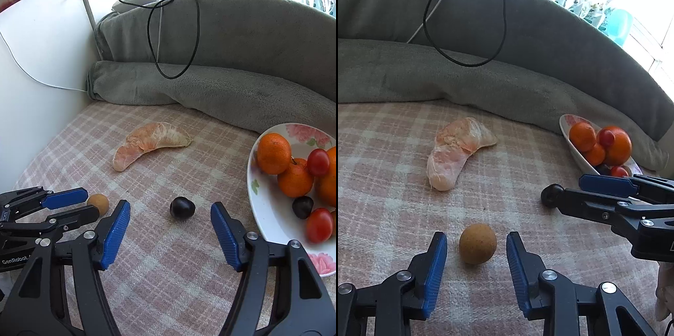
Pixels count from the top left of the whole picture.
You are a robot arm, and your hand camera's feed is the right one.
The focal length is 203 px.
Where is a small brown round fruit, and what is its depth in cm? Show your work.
Location: (477, 244)
Opposite edges: (476, 223), (479, 264)
Apparent size = √((479 − 476)² + (264 − 223)²) = 41 px
Physical size ≈ 2.7 cm
Depth = focal length × physical size / apparent size = 203 × 2.7 / 41 = 13.4 cm
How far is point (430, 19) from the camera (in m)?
0.20
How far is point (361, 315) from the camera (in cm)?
6.0
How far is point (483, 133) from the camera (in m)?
0.21
